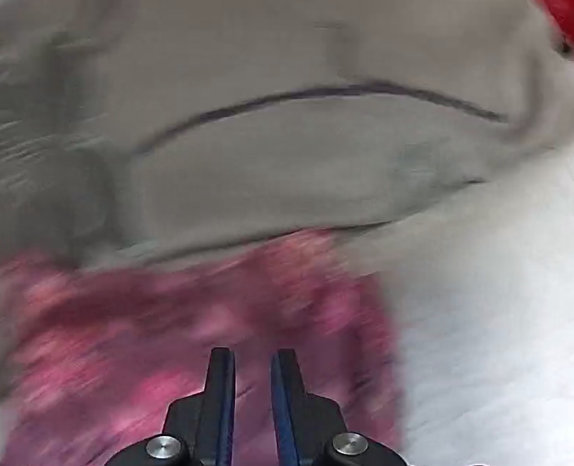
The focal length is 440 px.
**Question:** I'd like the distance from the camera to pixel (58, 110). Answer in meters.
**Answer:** Around 0.176 m.

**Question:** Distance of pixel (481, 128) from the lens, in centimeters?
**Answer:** Roughly 18.1 cm.

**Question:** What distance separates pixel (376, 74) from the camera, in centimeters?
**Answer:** 16.1 cm.

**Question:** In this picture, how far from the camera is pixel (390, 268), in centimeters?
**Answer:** I'd say 19.8 cm.

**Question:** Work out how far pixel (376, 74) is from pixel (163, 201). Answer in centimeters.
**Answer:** 10.6 cm

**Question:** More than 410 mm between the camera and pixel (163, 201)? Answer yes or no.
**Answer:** No

